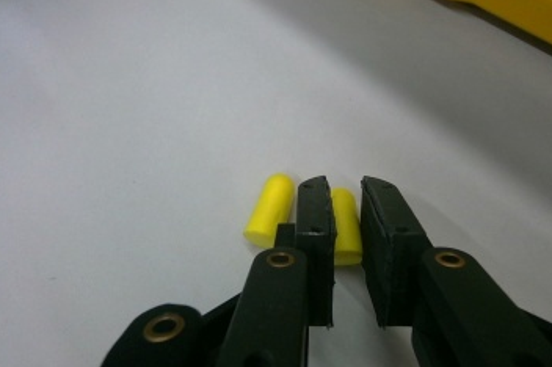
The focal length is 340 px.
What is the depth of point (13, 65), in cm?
16.1
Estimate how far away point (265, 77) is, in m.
0.148
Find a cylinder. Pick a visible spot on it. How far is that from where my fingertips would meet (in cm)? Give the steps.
Where the fingertips would meet: pixel (341, 204), depth ≈ 11.2 cm
Cylinder: pixel (270, 214), depth ≈ 9.0 cm
Forward = object depth - fingertip depth = 9.0 - 11.2 = -2.2 cm
Right of the fingertips ≈ -2.0 cm
Down from the fingertips ≈ 0.1 cm
Total distance = √(forward² + right² + down²) = √((-2.2)² + (-2.0)² + 0.1²) = 3.0 cm
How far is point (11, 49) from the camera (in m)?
0.166
